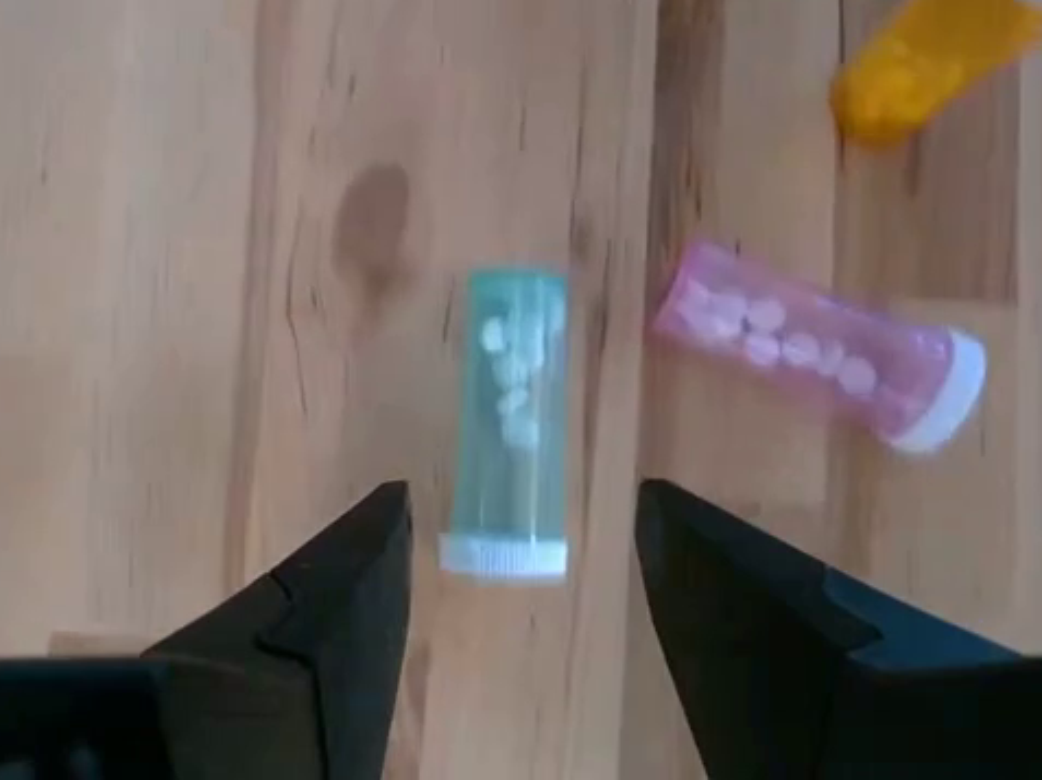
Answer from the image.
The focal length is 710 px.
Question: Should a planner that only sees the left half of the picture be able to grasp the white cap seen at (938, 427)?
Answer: no

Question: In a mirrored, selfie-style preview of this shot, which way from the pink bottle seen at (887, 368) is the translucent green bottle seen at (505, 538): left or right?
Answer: right

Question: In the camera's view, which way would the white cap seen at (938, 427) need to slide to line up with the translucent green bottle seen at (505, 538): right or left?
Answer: left

